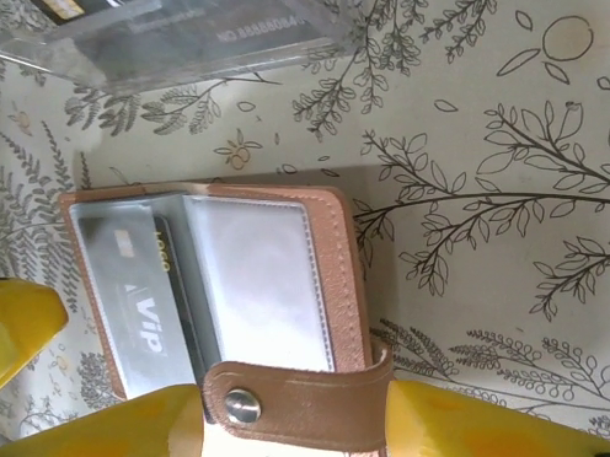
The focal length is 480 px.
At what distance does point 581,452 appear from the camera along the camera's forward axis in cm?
6.4

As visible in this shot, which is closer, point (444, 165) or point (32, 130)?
point (444, 165)

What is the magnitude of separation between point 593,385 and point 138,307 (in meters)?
0.154

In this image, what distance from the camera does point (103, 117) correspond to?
0.610 ft

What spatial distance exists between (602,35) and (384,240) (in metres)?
0.069

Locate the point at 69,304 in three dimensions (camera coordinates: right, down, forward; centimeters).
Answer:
(-12.5, 4.0, 25.0)

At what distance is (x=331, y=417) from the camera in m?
0.118

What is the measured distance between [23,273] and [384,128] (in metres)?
0.237

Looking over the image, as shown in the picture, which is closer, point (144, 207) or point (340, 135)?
point (340, 135)

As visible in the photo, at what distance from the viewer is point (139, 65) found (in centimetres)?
14.5

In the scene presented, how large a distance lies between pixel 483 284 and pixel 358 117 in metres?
0.055

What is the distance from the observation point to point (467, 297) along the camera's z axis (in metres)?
0.129

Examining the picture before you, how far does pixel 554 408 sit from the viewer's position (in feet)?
0.413

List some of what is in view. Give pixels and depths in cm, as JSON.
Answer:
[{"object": "snap strap", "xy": [298, 399], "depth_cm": 11.9}]

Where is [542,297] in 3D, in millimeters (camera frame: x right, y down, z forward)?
(58, 17, 118)

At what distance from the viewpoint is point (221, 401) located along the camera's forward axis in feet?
0.413

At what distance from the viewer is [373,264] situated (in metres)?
0.141

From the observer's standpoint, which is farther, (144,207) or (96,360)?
(96,360)
